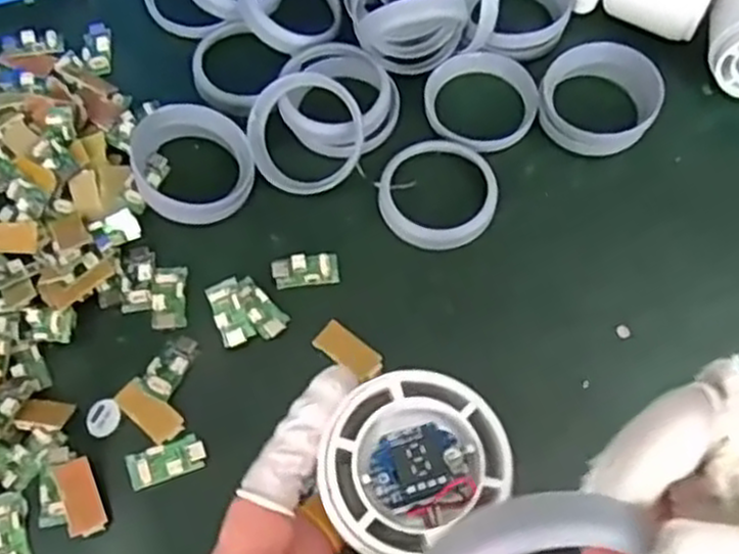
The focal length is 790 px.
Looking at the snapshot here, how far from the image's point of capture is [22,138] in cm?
41.0

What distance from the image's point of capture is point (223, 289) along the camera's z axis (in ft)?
1.223

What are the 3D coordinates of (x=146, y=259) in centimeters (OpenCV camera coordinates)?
(-10.8, -0.9, 38.0)

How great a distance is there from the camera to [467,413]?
240 mm

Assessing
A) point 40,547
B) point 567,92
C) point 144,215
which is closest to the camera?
point 40,547

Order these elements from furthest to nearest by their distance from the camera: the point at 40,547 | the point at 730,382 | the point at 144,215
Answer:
the point at 144,215 > the point at 40,547 > the point at 730,382

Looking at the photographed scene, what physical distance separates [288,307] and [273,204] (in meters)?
0.057

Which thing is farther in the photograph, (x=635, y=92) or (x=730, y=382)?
(x=635, y=92)

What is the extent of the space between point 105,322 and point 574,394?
8.73 inches

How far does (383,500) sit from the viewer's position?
9.06 inches

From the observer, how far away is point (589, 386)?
0.363m

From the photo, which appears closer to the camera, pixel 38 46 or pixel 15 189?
pixel 15 189

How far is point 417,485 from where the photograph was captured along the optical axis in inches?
9.13

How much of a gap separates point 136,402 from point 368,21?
227mm

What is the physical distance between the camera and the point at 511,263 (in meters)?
0.390

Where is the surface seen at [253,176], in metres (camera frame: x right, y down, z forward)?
(-0.059, -0.052, 0.401)

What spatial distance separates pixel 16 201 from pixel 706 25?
0.375 m

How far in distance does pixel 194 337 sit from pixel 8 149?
0.495ft

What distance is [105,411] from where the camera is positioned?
0.352m

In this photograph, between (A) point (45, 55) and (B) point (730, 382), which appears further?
(A) point (45, 55)

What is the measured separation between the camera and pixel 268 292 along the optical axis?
1.245 feet

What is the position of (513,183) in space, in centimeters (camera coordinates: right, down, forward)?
(7.4, -4.8, 40.7)

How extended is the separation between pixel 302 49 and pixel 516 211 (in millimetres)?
145
